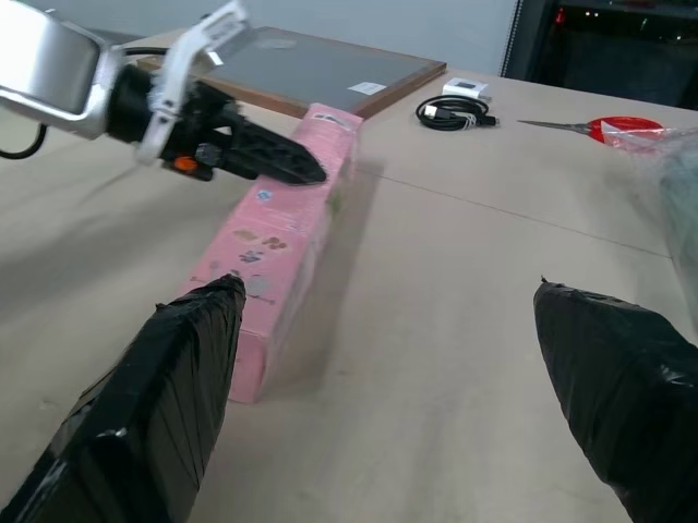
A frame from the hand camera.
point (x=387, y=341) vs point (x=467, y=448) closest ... point (x=467, y=448)
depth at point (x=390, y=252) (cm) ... 31.9
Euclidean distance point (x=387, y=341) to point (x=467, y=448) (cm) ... 7.4
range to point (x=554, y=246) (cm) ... 33.3
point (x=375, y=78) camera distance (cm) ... 59.5
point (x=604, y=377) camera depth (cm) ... 7.3
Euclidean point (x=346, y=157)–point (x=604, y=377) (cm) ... 29.1
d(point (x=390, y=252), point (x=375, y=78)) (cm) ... 37.2
